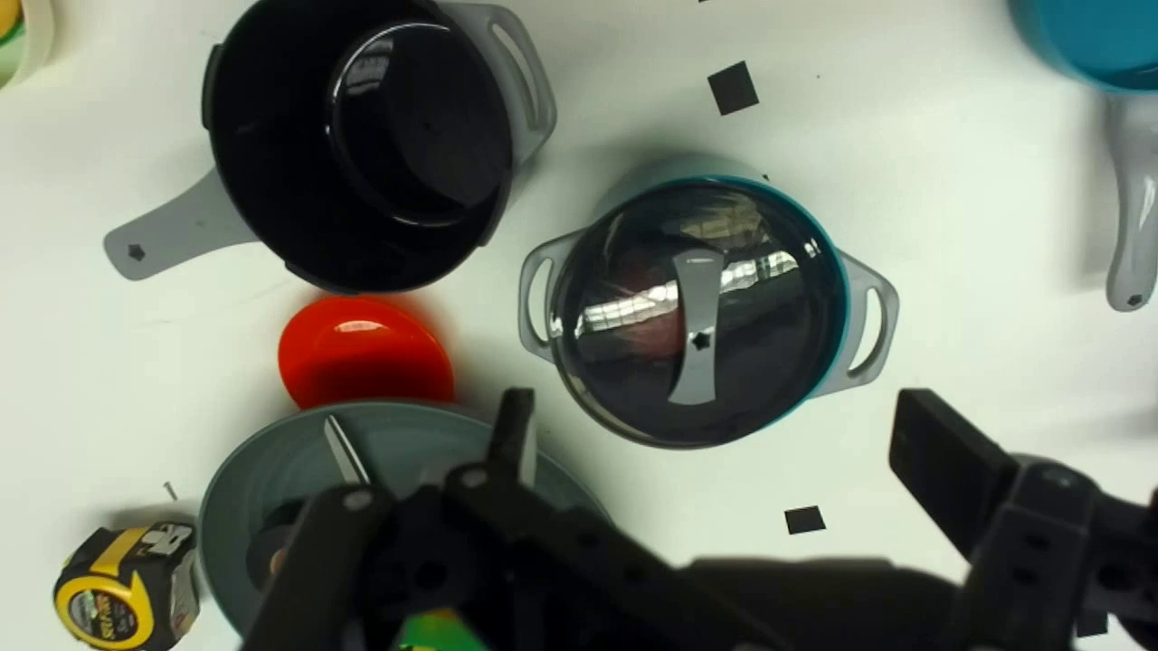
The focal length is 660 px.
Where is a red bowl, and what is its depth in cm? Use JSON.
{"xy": [362, 353], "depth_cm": 35.5}
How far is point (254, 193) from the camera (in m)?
0.260
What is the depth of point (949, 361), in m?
0.345
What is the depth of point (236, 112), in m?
0.250
